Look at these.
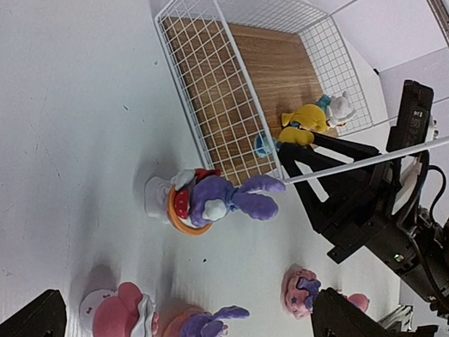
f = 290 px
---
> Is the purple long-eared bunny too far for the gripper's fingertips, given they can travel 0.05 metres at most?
yep
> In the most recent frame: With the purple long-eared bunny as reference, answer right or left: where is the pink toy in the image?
left
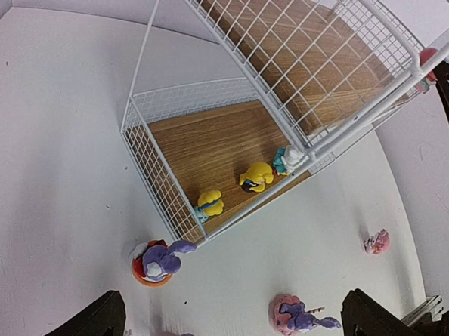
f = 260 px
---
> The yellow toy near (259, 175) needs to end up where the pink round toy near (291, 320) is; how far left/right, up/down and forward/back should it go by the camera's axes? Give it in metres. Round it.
right by 0.04 metres, then down by 0.20 metres, then back by 0.05 metres
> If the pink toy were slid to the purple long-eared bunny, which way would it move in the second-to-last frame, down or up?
up
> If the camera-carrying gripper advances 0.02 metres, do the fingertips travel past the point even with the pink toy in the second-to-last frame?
nope
